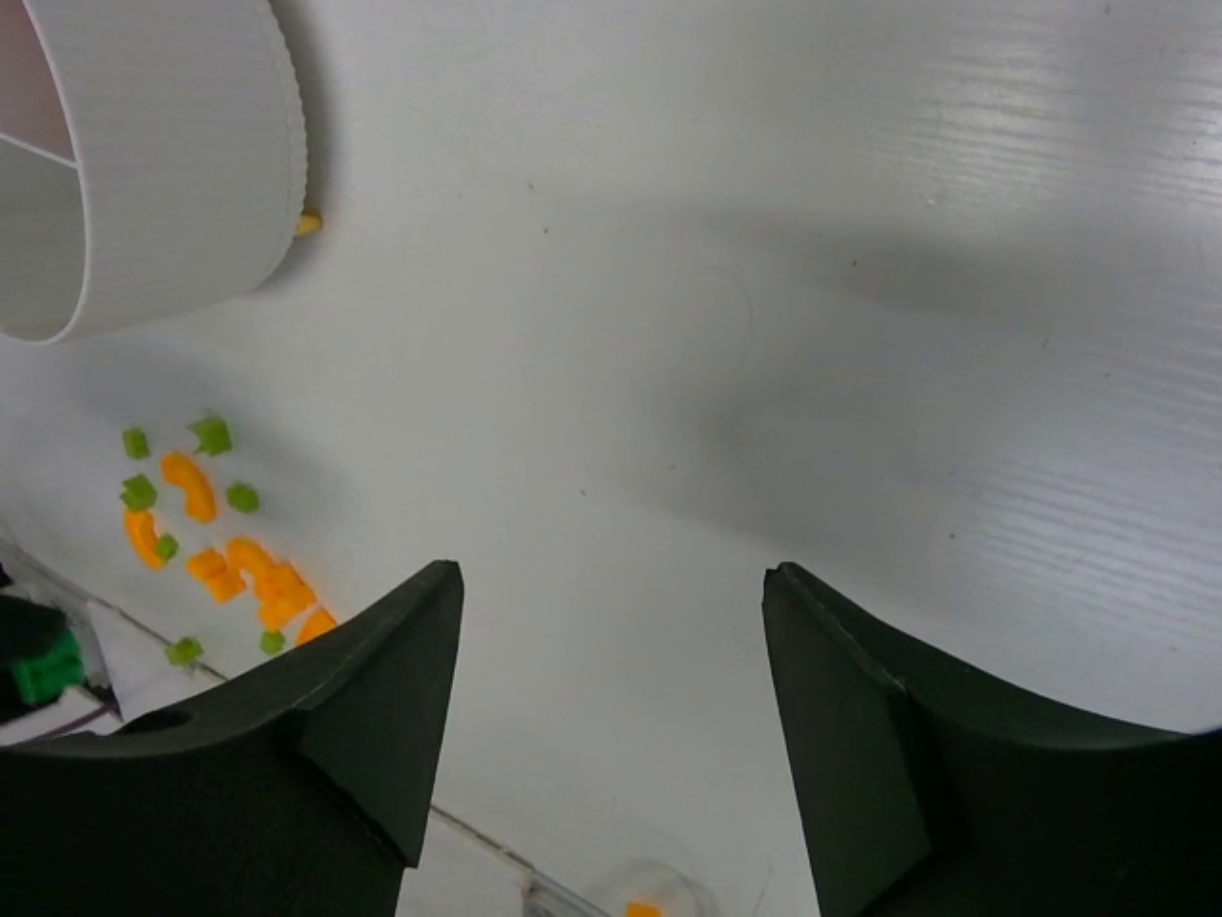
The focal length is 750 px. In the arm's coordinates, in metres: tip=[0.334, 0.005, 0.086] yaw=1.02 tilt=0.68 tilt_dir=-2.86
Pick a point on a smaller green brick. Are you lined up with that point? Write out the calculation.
Smaller green brick: pixel (134, 438)
Going straight down, the gripper lands at: (786, 420)
Gap right in the picture ≈ -0.384 m
Gap up in the picture ≈ -0.080 m
Picture right, in the arm's axes = (cos(yaw), sin(yaw)) = (cos(1.02), sin(1.02)) = (0.523, 0.852)
Picture up, in the arm's axes = (-sin(yaw), cos(yaw)) = (-0.852, 0.523)
Move = gap right × picture right + gap up × picture up = -0.384 × (0.523, 0.852) + (-0.080) × (-0.852, 0.523) = (-0.133, -0.369) m
Target = tip + move = (0.334, 0.005) + (-0.133, -0.369) = (0.201, -0.364) m
Distance to move = √((-0.133)² + (-0.369)²) = 0.392 m
Lined up (within 0.02 m)? 0.392 ≥ 0.02, so no
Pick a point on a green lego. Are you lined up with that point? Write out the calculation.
Green lego: pixel (243, 497)
Going straight down, the gripper lands at: (786, 420)
Gap right in the picture ≈ -0.287 m
Gap up in the picture ≈ -0.094 m
Picture right, in the arm's axes = (cos(yaw), sin(yaw)) = (cos(1.02), sin(1.02)) = (0.523, 0.852)
Picture up, in the arm's axes = (-sin(yaw), cos(yaw)) = (-0.852, 0.523)
Move = gap right × picture right + gap up × picture up = -0.287 × (0.523, 0.852) + (-0.094) × (-0.852, 0.523) = (-0.070, -0.294) m
Target = tip + move = (0.334, 0.005) + (-0.070, -0.294) = (0.264, -0.289) m
Distance to move = √((-0.070)² + (-0.294)²) = 0.302 m
Lined up (within 0.02 m)? 0.302 ≥ 0.02, so no
